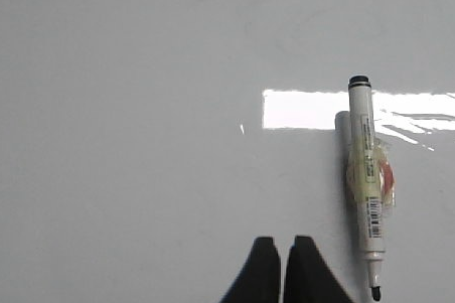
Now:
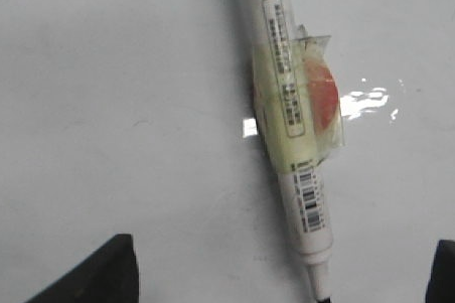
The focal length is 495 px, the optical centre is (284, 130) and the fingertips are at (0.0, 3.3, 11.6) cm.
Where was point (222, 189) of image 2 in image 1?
[321, 220]
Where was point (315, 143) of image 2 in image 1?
[380, 189]
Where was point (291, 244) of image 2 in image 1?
[359, 248]
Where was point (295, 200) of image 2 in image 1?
[366, 218]
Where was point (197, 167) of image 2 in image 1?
[308, 204]
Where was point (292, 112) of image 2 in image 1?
[369, 169]
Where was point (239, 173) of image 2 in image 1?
[331, 213]
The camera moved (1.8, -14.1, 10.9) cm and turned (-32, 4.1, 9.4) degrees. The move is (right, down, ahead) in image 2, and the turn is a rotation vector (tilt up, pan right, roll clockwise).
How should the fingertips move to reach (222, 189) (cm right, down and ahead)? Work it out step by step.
Same point in image 1: (321, 220)
Lens distortion: small
Corrected for the turn = (321, 220) rotated by (32, -4.1, -9.4) degrees = (277, -70)
Parallax in y = -70 - 189 = -259 px
Pixels from centre = -70 - 130 = -200 px
Depth = (focal length * move down - pixels from centre * move ahead) / parallax = (495 * (-14.1) - (-200) * 10.9) / (-259) = (-6979.5 - (-2180)) / (-259) = -4799.5 / (-259) = 18.5 cm
Right of the camera = (x - centre x) * depth / focal length = (222 - 284) * 18.5 / 495 = -2.3 cm
Down from the camera = (y - centre y) * depth / focal length = (189 - 130) * 18.5 / 495 = 2.2 cm
From the fingertips = (right, down, depth) - fingertips = (-2.3, 2.2, 18.5) - (0.0, 3.3, 11.6) = (-2.3, -1.1, 6.9) cm
Would the fingertips close on that exact spot? no
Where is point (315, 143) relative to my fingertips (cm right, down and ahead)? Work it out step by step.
Same point in image 1: (380, 189)
Lens distortion: small
Corrected for the turn = (380, 189) rotated by (32, -4.1, -9.4) degrees = (335, -117)
Parallax in y = -117 - 143 = -260 px
Pixels from centre = -117 - 130 = -247 px
Depth = (focal length * move down - pixels from centre * move ahead) / parallax = (495 * (-14.1) - (-247) * 10.9) / (-260) = (-6979.5 - (-2692.3)) / (-260) = -4287.2 / (-260) = 16.5 cm
Right of the camera = (x - centre x) * depth / focal length = (315 - 284) * 16.5 / 495 = 1.0 cm
Down from the camera = (y - centre y) * depth / focal length = (143 - 130) * 16.5 / 495 = 0.4 cm
From the fingertips = (right, down, depth) - fingertips = (1.0, 0.4, 16.5) - (0.0, 3.3, 11.6) = (1.0, -2.9, 4.9) cm
Would the fingertips close on that exact spot? no
